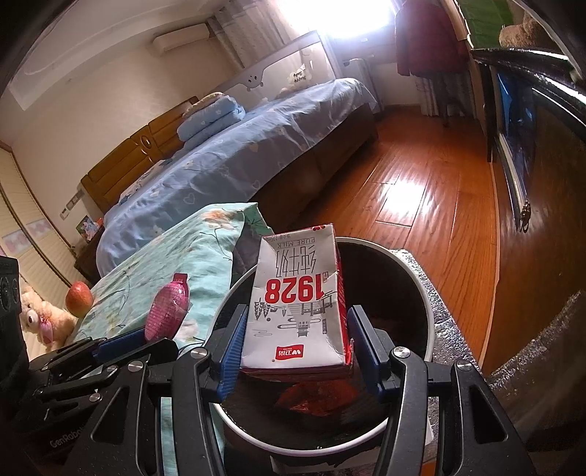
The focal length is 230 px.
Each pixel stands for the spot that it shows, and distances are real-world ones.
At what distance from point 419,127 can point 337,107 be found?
2.871 ft

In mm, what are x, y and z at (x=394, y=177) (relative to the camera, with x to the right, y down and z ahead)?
(517, -399, 1085)

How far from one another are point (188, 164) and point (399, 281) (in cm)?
74.8

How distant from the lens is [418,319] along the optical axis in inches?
6.06

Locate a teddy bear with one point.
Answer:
[37,319]

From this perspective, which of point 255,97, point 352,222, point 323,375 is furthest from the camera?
point 255,97

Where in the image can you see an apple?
[79,298]

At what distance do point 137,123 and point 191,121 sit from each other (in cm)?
123.7

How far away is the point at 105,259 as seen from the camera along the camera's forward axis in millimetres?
503

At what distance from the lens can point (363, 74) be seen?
1.498 metres

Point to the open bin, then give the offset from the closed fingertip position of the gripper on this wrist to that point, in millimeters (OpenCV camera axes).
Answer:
(390, 293), offset (91, 4, 77)

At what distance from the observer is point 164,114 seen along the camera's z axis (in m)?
2.024

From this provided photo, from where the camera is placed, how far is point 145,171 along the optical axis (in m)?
2.026

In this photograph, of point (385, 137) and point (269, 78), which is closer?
point (385, 137)

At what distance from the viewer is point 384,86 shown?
5.727 ft

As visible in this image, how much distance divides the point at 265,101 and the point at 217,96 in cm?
68.5

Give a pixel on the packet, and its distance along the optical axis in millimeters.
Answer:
(169, 311), 128 millimeters

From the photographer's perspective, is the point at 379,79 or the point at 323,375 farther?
the point at 379,79

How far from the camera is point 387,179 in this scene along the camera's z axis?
42.75 inches

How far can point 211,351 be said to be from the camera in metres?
0.079

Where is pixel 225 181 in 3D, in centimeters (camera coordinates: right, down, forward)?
(-24.5, -23.7, 71.1)
